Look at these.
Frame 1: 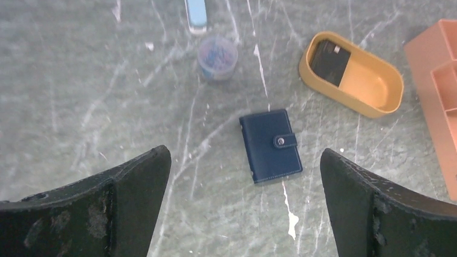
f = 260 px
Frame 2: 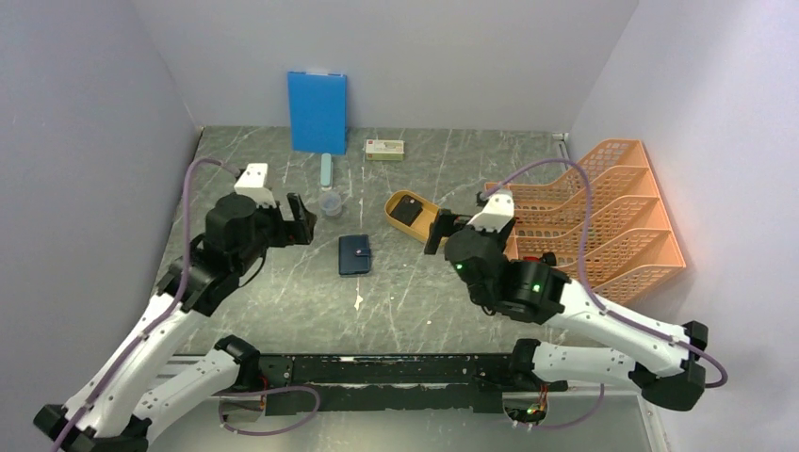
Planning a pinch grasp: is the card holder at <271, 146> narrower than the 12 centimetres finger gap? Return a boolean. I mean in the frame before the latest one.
True
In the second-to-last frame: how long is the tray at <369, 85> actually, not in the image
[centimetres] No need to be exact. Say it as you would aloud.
Nineteen centimetres.
